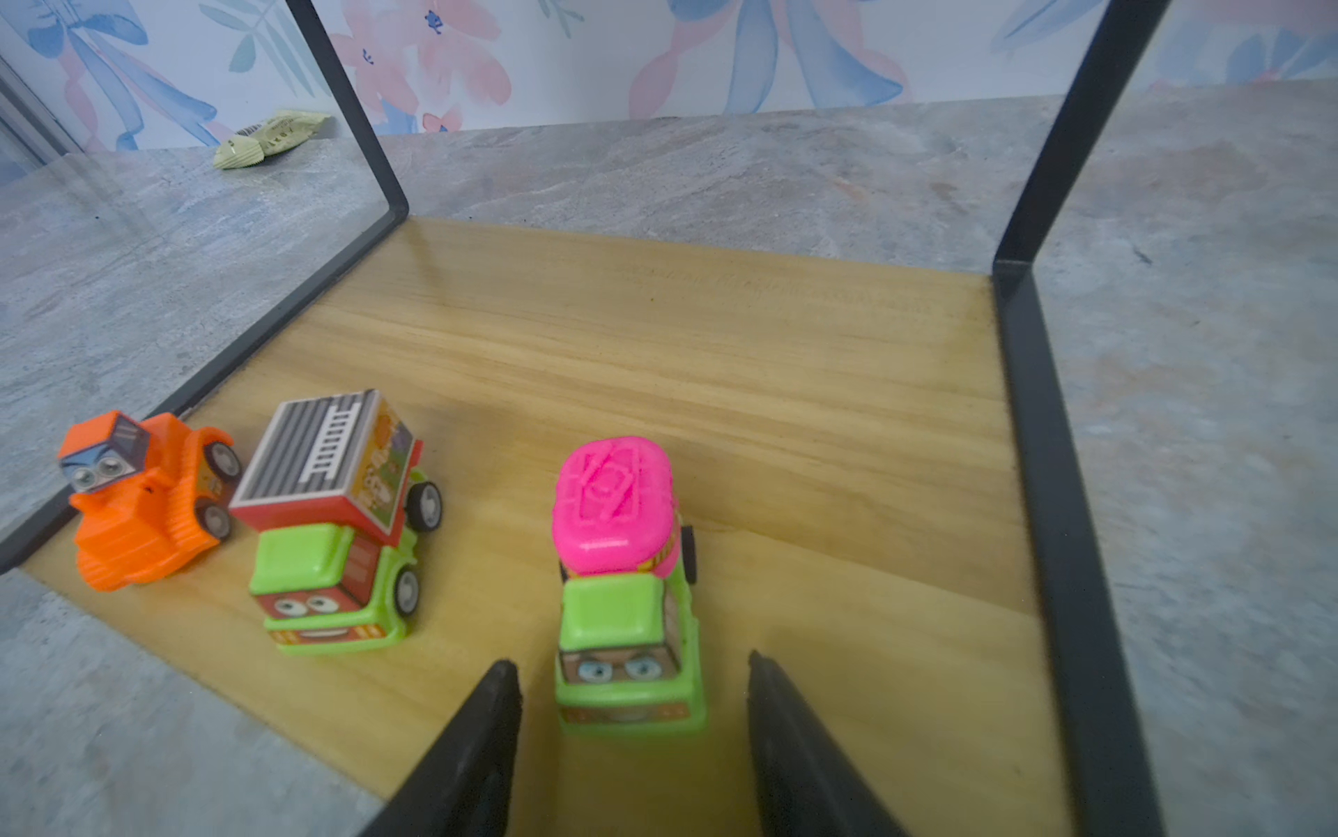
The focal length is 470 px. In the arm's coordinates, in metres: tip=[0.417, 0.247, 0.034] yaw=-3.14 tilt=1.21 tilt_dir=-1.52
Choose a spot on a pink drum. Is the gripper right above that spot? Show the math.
Pink drum: pixel (614, 506)
Where the gripper would land: (627, 685)
Error right in the image ≈ 0.001 m
Error up in the image ≈ 0.024 m
Image right, in the arm's axes = (cos(yaw), sin(yaw)) = (cos(-3.14), sin(-3.14)) = (-1.000, -0.002)
Image up, in the arm's axes = (-sin(yaw), cos(yaw)) = (0.002, -1.000)
Move = error right × image right + error up × image up = 0.001 × (-1.000, -0.002) + 0.024 × (0.002, -1.000) = (-0.001, -0.024) m
New position = tip + move = (0.417, 0.247) + (-0.001, -0.024) = (0.416, 0.223) m
Distance to move = √((-0.001)² + (-0.024)²) = 0.024 m
Lined up (within 0.02 m)? 0.024 ≥ 0.02, so no
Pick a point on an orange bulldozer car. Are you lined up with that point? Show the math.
Orange bulldozer car: pixel (147, 499)
Where the gripper would land: (627, 685)
Error right in the image ≈ -0.130 m
Error up in the image ≈ 0.045 m
Image right, in the arm's axes = (cos(yaw), sin(yaw)) = (cos(-3.14), sin(-3.14)) = (-1.000, -0.002)
Image up, in the arm's axes = (-sin(yaw), cos(yaw)) = (0.002, -1.000)
Move = error right × image right + error up × image up = -0.130 × (-1.000, -0.002) + 0.045 × (0.002, -1.000) = (0.130, -0.045) m
New position = tip + move = (0.417, 0.247) + (0.130, -0.045) = (0.547, 0.202) m
Distance to move = √(0.130² + (-0.045)²) = 0.138 m
Lined up (within 0.02 m)? 0.138 ≥ 0.02, so no
